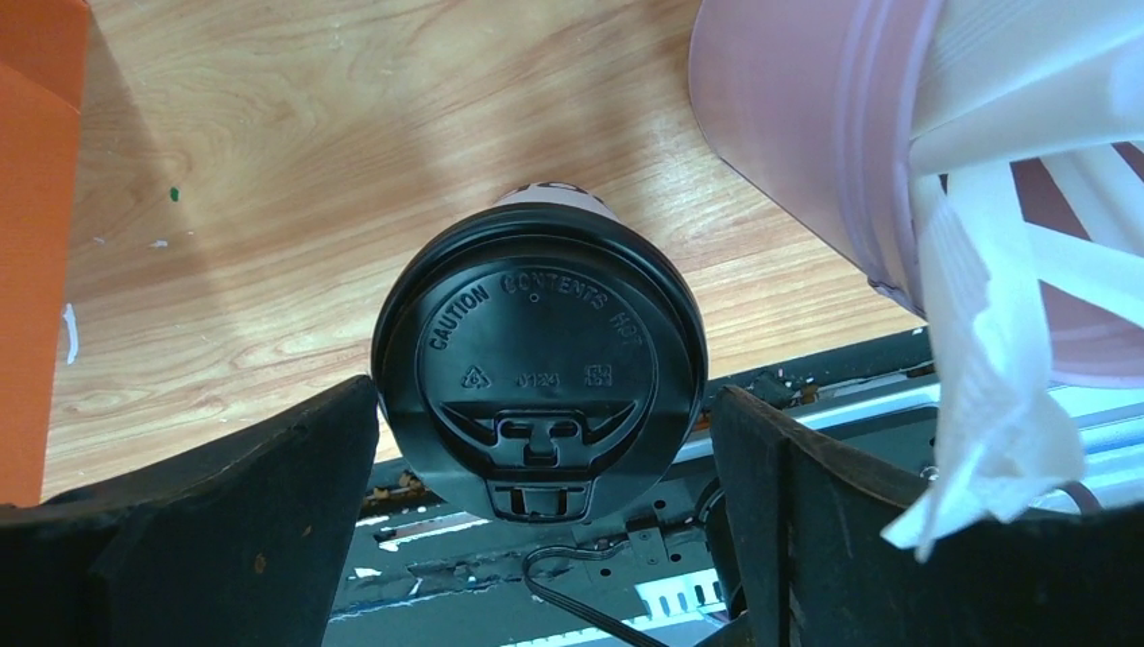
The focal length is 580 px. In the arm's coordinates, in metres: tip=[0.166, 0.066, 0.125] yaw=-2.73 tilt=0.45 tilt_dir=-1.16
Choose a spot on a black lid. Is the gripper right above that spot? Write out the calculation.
Black lid: at (541, 347)
Where the gripper would land: (543, 390)
Offset right in the picture ≈ 0.001 m
Offset up in the picture ≈ 0.016 m
Picture right, in the arm's axes = (cos(yaw), sin(yaw)) = (cos(-2.73), sin(-2.73)) = (-0.916, -0.400)
Picture up, in the arm's axes = (-sin(yaw), cos(yaw)) = (0.400, -0.916)
Move = offset right * picture right + offset up * picture up = 0.001 * (-0.916, -0.400) + 0.016 * (0.400, -0.916) = (0.005, -0.015) m
New position = tip + move = (0.166, 0.066) + (0.005, -0.015) = (0.171, 0.051) m
Distance to move = sqrt(0.005^2 + (-0.015)^2) = 0.016 m
Lined up (within 0.02 m)? 0.016 < 0.02, so yes
